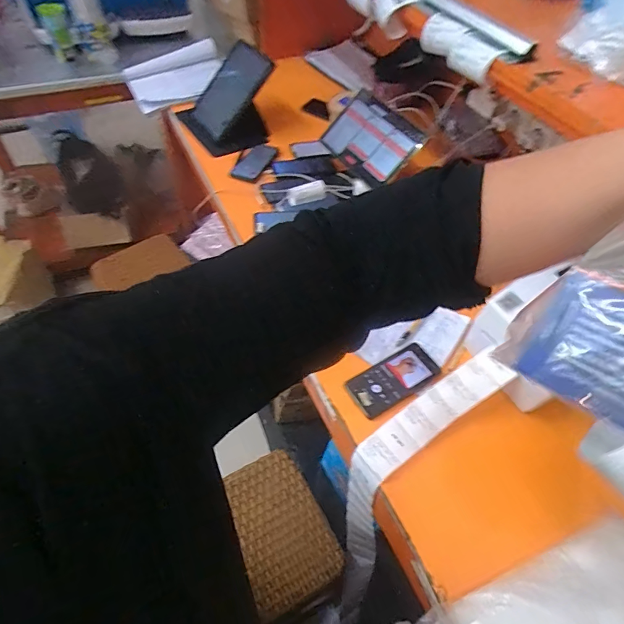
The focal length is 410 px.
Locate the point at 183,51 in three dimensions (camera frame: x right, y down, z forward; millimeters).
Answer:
(-436, -881, 1394)

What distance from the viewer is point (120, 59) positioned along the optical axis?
1.599m

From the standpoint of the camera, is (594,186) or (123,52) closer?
(594,186)

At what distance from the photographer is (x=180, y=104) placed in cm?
125.2

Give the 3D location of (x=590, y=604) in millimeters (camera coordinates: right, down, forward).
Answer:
(340, 357, 503)

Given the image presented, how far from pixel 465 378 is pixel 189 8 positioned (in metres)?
1.660

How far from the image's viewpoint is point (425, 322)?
81.6 centimetres

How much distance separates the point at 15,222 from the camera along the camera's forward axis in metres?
2.017

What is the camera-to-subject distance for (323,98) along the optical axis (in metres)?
1.286

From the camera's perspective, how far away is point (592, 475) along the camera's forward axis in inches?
25.78

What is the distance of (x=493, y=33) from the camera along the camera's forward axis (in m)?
0.664

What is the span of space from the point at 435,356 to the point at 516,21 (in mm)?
688

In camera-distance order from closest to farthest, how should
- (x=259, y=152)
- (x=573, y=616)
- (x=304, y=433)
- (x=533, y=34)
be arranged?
(x=573, y=616) → (x=533, y=34) → (x=259, y=152) → (x=304, y=433)

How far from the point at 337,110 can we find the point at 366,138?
19.2 centimetres

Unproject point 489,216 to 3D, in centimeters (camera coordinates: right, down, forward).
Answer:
(10.3, -5.6, 24.0)

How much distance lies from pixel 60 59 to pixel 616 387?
79.15 inches

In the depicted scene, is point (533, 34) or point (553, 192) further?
point (533, 34)

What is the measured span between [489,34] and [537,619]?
0.827 m

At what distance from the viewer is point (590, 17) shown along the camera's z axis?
574 millimetres

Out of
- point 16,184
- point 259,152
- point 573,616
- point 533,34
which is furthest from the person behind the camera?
point 16,184

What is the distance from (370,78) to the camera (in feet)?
3.949

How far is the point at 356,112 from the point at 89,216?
1327mm

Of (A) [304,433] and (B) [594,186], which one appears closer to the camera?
(B) [594,186]
